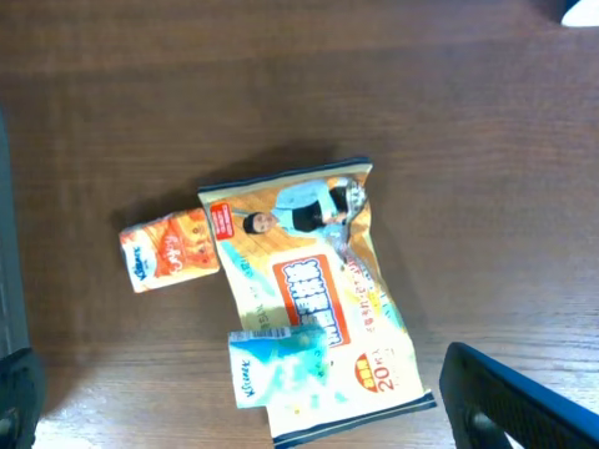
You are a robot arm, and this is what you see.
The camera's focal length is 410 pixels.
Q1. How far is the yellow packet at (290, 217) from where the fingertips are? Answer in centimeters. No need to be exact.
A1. 22

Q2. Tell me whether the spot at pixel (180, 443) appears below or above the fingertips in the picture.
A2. below

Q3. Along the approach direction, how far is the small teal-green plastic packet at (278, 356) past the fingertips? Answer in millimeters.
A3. 154

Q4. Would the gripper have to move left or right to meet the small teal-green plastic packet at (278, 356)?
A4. right

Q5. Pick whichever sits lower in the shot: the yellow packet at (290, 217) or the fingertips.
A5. the fingertips

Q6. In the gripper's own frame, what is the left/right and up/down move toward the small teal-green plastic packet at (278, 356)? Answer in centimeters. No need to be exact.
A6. 3 right, then 14 down

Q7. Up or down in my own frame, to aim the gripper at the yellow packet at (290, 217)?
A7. down

